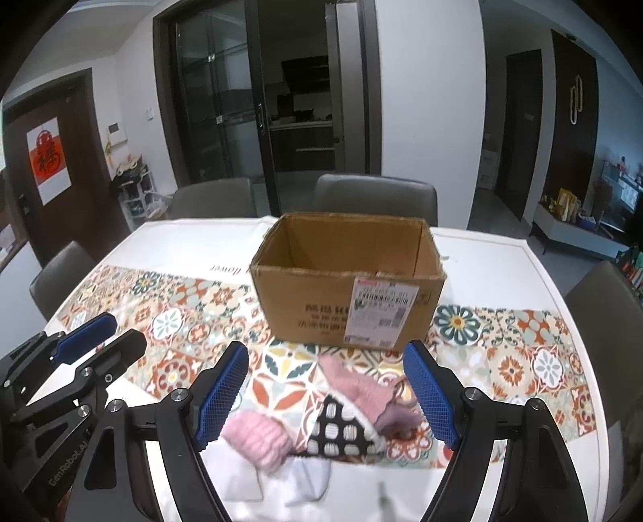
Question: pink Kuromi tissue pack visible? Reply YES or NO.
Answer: NO

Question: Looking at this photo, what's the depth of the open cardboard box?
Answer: About 27.1 cm from the camera.

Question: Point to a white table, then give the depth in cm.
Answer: (502, 257), 51.4 cm

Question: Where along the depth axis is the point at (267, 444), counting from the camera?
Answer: Maybe 20.9 cm.

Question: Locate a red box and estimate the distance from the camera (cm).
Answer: The camera can't see the red box from here.

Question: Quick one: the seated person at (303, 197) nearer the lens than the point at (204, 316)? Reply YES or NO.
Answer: I can't tell, because I don't see any seated person.

